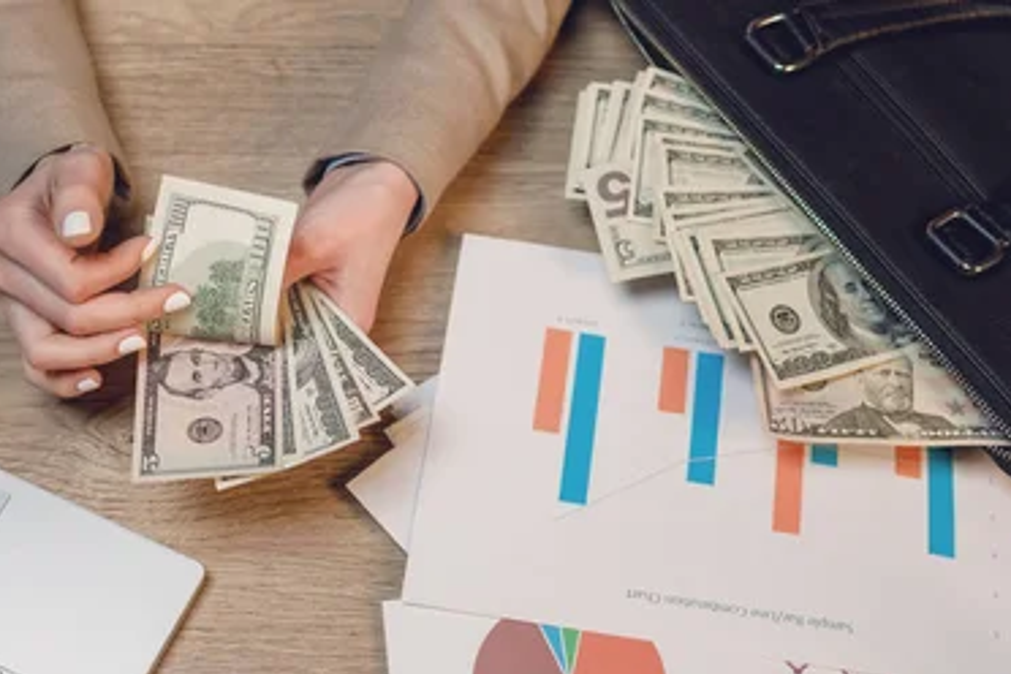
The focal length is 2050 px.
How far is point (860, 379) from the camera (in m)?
0.952
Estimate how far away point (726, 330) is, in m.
0.948
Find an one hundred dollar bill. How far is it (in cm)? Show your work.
Position in the image: (881, 409)
Edge pixels: (759, 403), (1006, 438)
Size in pixels = √((1006 − 759)² + (438 − 403)²) = 249 px
Physical size ≈ 11.5 cm
Depth = focal length × physical size / size in pixels = 2050 × 11.5 / 249 = 94.7 cm
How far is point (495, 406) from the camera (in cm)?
94.7
